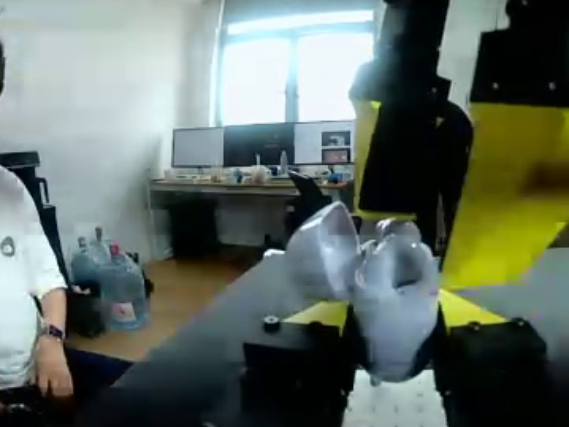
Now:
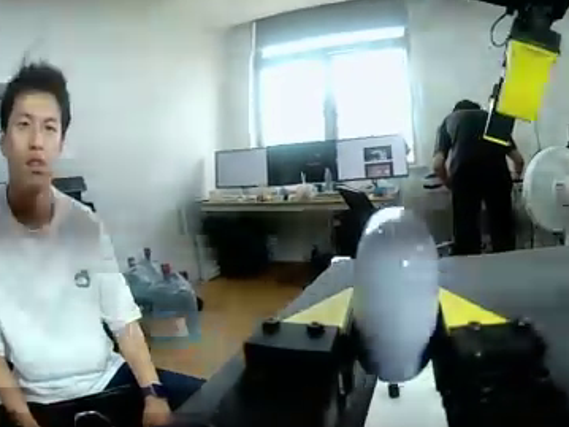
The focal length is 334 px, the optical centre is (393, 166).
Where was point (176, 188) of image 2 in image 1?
[131, 166]
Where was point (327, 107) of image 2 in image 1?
[289, 88]
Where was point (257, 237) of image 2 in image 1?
[209, 219]
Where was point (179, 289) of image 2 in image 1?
[127, 272]
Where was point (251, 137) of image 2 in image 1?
[210, 115]
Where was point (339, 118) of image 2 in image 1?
[300, 100]
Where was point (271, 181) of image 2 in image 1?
[227, 162]
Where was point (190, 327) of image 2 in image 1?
[137, 311]
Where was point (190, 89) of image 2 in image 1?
[152, 64]
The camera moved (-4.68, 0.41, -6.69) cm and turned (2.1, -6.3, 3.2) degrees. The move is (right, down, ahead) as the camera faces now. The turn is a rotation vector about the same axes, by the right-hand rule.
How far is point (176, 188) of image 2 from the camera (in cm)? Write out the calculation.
In image 1: (131, 166)
Lens distortion: too large to triangulate
Estimated depth ≈ 236.6 cm
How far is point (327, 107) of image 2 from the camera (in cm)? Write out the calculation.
In image 1: (289, 88)
Lens distortion: too large to triangulate
Estimated depth ≈ 314.0 cm
